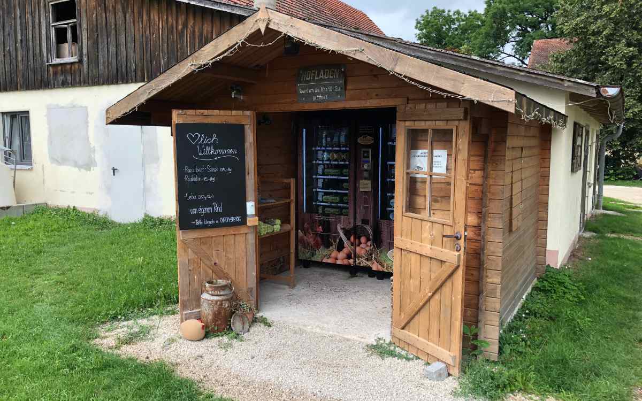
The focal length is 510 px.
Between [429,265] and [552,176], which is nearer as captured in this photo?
[429,265]

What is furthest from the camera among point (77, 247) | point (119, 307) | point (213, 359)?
point (77, 247)

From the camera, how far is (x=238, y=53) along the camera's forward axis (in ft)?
16.0

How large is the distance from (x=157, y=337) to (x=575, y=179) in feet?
24.6

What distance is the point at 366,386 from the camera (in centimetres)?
414

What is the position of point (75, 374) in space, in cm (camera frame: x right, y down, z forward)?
(-205, 146, 423)

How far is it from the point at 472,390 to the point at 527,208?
8.53 feet

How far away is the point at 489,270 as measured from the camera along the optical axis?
4.52 meters

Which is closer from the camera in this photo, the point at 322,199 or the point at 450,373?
the point at 450,373

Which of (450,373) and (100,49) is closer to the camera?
(450,373)

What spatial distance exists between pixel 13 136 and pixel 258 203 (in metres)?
9.84

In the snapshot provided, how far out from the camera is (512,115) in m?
4.51

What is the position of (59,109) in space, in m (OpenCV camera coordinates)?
(-6.00, -2.10, 11.62)

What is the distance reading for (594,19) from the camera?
58.0ft

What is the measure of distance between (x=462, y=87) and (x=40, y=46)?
1164cm

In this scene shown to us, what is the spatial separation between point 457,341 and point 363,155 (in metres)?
3.30

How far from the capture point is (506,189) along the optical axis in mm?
4598

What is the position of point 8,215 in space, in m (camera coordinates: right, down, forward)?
(-7.06, 0.34, 11.43)

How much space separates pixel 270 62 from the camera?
5387mm

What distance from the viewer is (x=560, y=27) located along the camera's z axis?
18.4 m

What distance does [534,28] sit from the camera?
1383 inches

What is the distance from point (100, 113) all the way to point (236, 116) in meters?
6.98

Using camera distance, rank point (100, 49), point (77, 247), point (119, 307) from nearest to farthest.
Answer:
point (119, 307) → point (77, 247) → point (100, 49)
